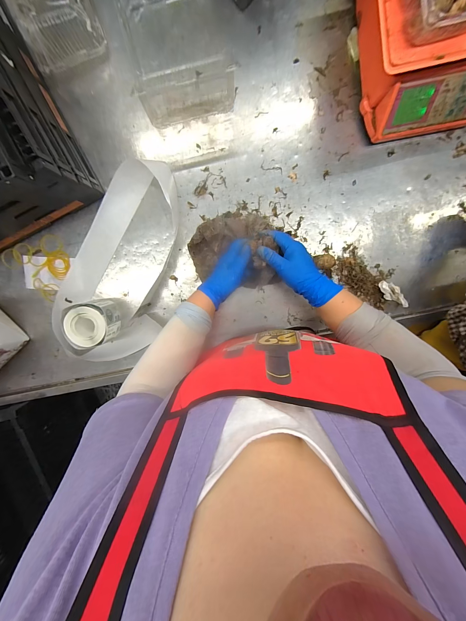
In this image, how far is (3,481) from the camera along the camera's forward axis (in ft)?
2.413

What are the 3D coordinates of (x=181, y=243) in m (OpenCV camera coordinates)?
(-0.108, -0.142, 0.506)

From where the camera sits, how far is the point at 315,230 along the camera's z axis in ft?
1.639

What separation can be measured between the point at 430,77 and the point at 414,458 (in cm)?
55.1

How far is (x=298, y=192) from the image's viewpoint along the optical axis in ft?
1.597

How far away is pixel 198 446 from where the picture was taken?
0.631 ft

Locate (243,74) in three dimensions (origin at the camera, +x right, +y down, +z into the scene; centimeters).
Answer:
(2.0, -44.7, 45.3)

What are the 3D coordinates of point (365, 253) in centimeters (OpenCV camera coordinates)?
(28.1, -12.2, 50.9)

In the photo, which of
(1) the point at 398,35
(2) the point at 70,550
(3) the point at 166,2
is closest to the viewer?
(2) the point at 70,550

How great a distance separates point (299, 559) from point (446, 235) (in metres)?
0.623

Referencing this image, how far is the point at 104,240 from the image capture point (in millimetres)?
498

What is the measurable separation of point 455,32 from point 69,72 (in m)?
0.627

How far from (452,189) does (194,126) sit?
53.5cm

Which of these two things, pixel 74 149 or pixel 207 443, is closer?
pixel 207 443

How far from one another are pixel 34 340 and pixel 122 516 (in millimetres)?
528

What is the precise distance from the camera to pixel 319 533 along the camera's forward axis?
0.487 feet

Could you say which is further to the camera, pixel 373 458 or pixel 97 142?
pixel 97 142

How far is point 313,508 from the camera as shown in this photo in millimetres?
160

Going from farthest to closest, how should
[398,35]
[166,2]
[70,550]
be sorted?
[166,2] → [398,35] → [70,550]

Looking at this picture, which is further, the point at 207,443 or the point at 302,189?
the point at 302,189

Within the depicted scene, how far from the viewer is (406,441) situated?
180 millimetres

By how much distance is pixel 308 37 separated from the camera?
0.445m

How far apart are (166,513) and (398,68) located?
0.583m
